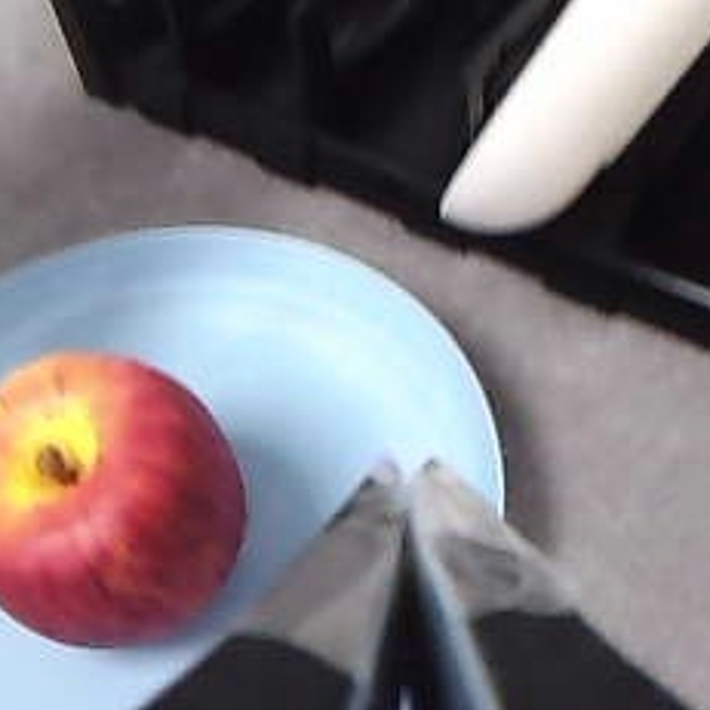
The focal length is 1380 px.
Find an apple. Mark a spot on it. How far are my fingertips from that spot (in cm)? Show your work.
Where the fingertips would meet: at (407, 506), depth ≈ 13.4 cm
Apple: at (93, 490), depth ≈ 32.5 cm
Ahead = object depth - fingertip depth = 32.5 - 13.4 = 19.1 cm
Right of the fingertips ≈ -7.4 cm
Down from the fingertips ≈ 3.3 cm
Total distance = √(ahead² + right² + down²) = √(19.1² + (-7.4)² + 3.3²) = 20.7 cm
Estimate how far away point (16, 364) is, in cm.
42.7
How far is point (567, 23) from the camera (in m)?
0.300
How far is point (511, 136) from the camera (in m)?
0.322
